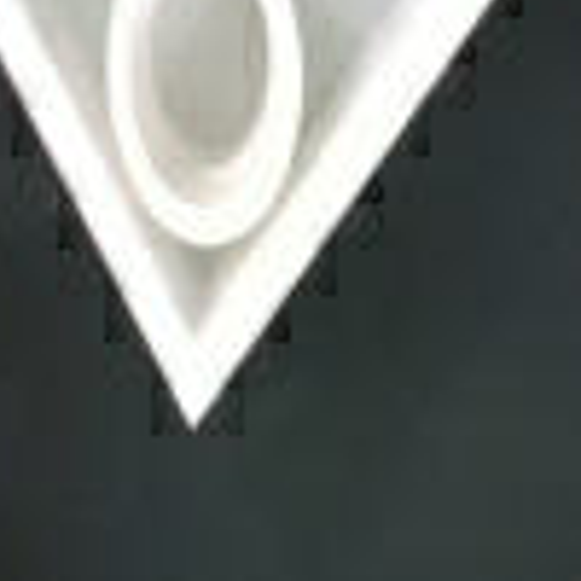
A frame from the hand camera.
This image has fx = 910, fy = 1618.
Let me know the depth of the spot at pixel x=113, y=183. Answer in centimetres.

15.7 centimetres

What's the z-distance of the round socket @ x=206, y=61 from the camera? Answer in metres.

0.182 metres

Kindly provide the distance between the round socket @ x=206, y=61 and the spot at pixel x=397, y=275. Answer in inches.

1.8 inches

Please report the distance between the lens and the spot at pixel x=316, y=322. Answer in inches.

7.5 inches

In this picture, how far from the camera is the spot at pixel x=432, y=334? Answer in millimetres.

193 millimetres

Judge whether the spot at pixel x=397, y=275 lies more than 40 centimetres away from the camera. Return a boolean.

false

